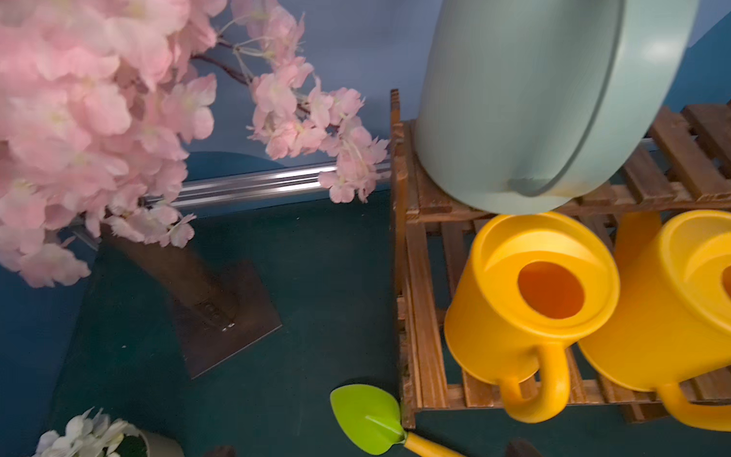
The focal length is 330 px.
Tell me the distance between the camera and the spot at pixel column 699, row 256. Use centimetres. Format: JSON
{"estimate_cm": 20.3}

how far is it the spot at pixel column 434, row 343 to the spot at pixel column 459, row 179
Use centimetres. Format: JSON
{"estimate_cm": 15.2}

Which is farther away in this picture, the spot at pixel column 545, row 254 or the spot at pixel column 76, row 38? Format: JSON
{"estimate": "spot at pixel column 545, row 254"}

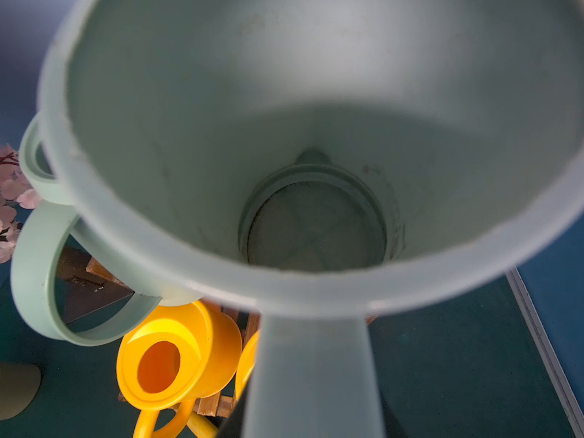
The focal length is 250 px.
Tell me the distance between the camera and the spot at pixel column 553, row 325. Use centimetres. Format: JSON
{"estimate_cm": 47.9}

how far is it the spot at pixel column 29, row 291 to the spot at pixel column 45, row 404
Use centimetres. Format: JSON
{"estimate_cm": 54.1}

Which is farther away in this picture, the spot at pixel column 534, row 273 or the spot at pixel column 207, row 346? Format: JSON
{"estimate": "spot at pixel column 534, row 273"}

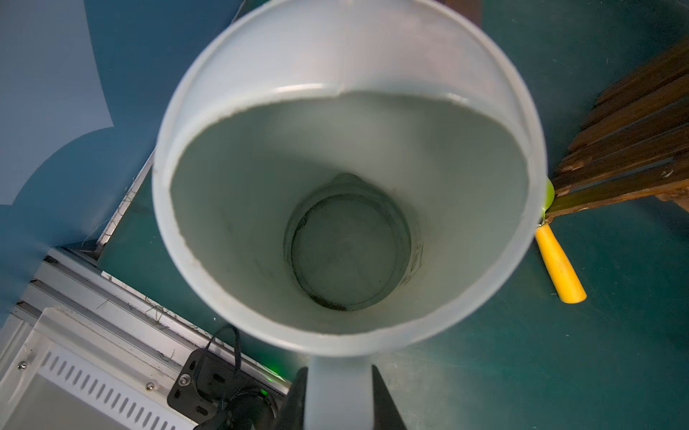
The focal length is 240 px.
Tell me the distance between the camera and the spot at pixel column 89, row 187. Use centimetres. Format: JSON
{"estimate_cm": 29.7}

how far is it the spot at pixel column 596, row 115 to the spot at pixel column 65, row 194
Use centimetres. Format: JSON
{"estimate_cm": 65.8}

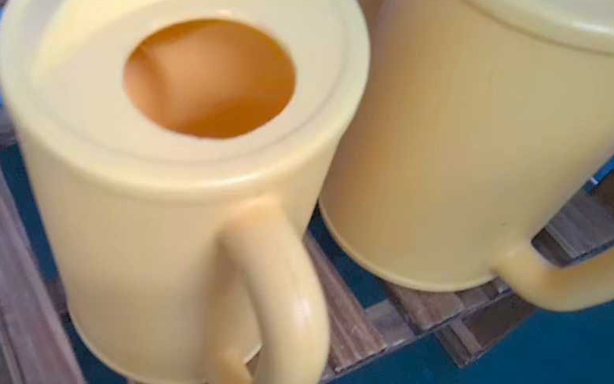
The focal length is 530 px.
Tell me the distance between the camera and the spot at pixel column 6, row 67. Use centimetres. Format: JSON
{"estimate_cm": 10.3}

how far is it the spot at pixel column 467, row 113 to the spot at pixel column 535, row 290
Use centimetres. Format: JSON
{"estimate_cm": 8.3}

